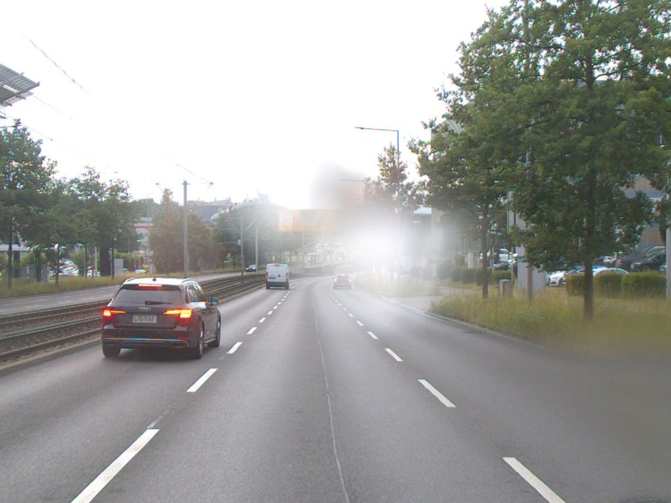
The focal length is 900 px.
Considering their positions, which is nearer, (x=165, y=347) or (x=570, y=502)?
(x=570, y=502)

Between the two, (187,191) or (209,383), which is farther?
(187,191)

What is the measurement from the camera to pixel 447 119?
34.0 m

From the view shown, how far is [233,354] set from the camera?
1761 centimetres

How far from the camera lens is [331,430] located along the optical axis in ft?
29.3

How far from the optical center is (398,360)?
1676 centimetres

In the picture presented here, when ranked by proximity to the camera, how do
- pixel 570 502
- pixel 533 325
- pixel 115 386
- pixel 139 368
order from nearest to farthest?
pixel 570 502
pixel 115 386
pixel 139 368
pixel 533 325

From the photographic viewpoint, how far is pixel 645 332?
60.3 ft

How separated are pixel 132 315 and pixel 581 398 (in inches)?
288

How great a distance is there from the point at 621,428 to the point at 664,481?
2.48 m

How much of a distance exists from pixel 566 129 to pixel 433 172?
11683mm

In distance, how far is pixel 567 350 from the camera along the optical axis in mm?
18031

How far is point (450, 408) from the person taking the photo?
1045 centimetres

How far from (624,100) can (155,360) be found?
11223 mm

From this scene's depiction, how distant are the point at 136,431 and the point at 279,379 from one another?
15.4ft

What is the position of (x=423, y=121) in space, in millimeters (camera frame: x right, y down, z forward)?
(3308, -4660, 34207)

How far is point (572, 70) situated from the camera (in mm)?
21421

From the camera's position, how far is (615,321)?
19147 mm

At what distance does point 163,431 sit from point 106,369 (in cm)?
590

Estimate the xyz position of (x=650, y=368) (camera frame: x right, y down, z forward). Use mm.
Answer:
(4853, 1713, 13886)

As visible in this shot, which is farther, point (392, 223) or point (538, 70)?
point (392, 223)

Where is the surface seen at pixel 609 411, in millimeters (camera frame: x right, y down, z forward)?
(3208, 1784, 10537)

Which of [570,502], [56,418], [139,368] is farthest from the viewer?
[139,368]
